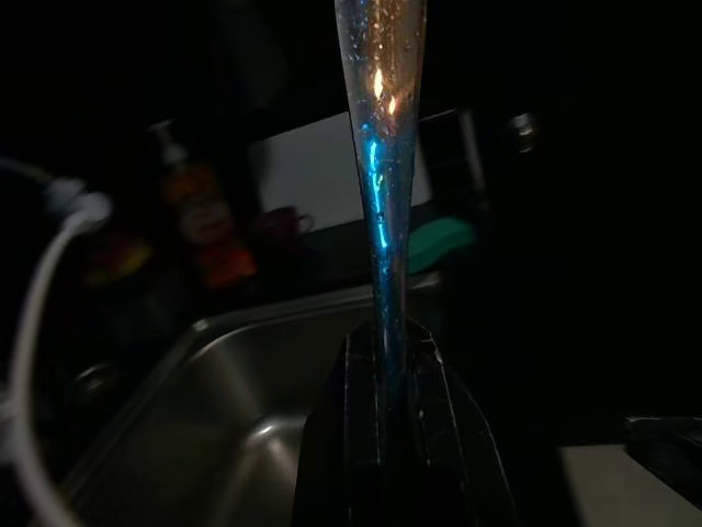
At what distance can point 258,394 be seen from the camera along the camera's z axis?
0.66m

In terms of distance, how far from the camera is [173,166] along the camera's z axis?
2.177 ft

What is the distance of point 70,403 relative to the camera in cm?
52.7

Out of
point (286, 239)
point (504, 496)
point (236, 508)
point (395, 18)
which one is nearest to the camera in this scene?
point (504, 496)

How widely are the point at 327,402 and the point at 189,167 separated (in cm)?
66.9

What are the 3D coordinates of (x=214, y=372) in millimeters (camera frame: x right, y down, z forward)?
(-199, 157, 625)

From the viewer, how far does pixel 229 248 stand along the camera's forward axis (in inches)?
28.28

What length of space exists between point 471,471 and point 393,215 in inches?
1.79

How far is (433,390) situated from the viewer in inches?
3.04

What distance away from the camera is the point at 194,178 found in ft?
2.22

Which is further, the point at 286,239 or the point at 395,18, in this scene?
the point at 286,239

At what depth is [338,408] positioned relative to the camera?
0.247 feet

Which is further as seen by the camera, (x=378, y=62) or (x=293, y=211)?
(x=293, y=211)

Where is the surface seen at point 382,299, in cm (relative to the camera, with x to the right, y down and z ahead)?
(0.5, 0.7, 8.6)

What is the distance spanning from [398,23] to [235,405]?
0.65 meters

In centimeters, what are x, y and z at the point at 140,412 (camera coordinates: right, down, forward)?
(-25.7, 18.1, 52.9)

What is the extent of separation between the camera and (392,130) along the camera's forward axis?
0.09 meters

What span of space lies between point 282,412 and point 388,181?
2.154ft

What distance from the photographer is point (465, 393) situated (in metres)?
0.08

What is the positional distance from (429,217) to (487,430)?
66.9cm

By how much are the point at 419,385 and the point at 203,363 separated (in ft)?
1.95

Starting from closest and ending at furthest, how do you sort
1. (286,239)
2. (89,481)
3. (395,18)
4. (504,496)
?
(504,496) → (395,18) → (89,481) → (286,239)
